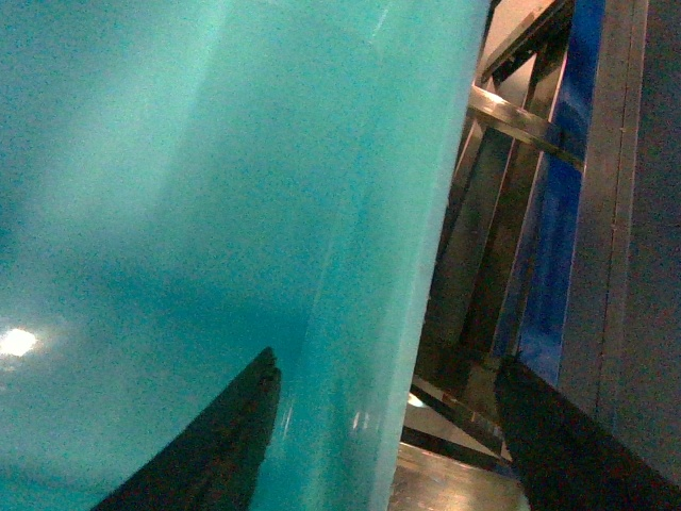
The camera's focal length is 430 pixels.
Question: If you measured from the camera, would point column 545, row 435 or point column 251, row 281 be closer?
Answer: Point column 545, row 435

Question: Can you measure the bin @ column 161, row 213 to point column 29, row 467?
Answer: 95mm

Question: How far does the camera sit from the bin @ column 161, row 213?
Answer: 160mm

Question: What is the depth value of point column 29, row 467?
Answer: 141mm

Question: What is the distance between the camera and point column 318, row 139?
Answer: 176mm

